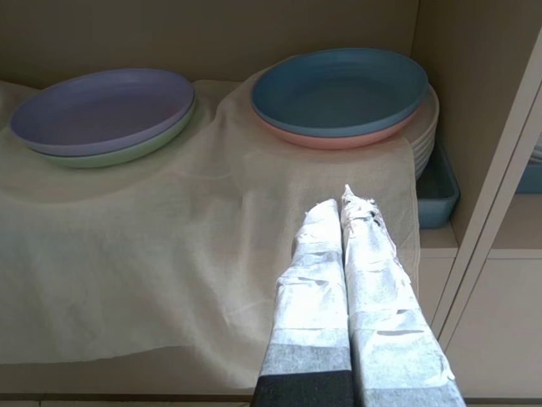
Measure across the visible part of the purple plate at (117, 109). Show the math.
True size ~ 18.8 cm
Opposite edges: (12, 130), (194, 94)
Apparent size = sqrt((194 - 12)**2 + (130 - 94)**2) = 186 px
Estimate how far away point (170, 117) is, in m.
0.460
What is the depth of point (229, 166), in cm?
42.6
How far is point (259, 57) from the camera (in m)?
0.633
